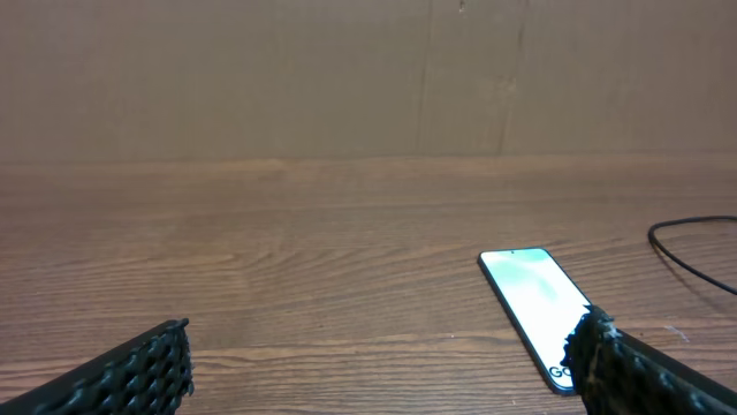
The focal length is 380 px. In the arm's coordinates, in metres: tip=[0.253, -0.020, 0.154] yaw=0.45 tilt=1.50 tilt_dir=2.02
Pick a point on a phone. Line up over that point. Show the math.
Phone: pixel (544, 301)
Spot straight below the gripper: below the picture
Offset right in the picture ≈ 0.160 m
Offset up in the picture ≈ 0.179 m
Picture right, in the arm's axes = (cos(yaw), sin(yaw)) = (cos(0.45), sin(0.45)) = (0.900, 0.435)
Picture up, in the arm's axes = (-sin(yaw), cos(yaw)) = (-0.435, 0.900)
Move = offset right × picture right + offset up × picture up = 0.160 × (0.900, 0.435) + 0.179 × (-0.435, 0.900) = (0.066, 0.231) m
New position = tip + move = (0.253, -0.020) + (0.066, 0.231) = (0.319, 0.211) m
Distance to move = √(0.066² + 0.231²) = 0.240 m
Lined up before moving (within 0.02 m)? 0.240 ≥ 0.02, so no
